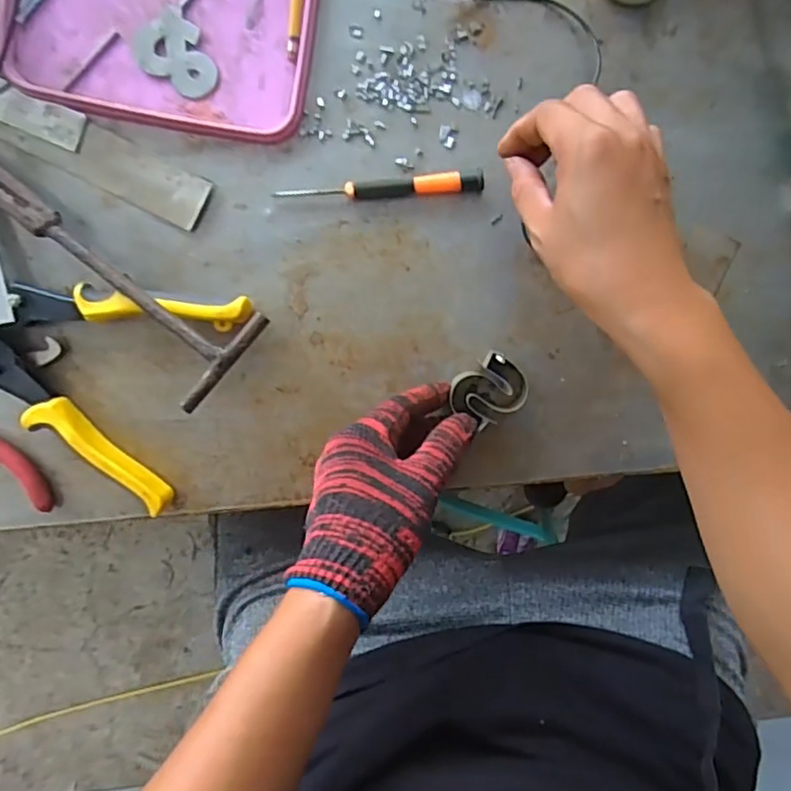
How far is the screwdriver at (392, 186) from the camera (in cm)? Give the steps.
Opposite edges: (272, 195), (484, 180)
Real size parallel to the image plane ≈ 14.8 cm
Apparent size = √((484 − 272)² + (195 − 180)²) = 213 px
Focal length ≈ 610 px
Depth = focal length × real size / apparent size = 610 × 14.8 / 213 = 42.4 cm
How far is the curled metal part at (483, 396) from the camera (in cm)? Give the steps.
Opposite edges: (453, 412), (517, 367)
Real size parallel to the image plane ≈ 5.7 cm
Apparent size = √((517 − 453)² + (412 − 367)²) = 78 px
Depth = focal length × real size / apparent size = 610 × 5.7 / 78 = 44.6 cm
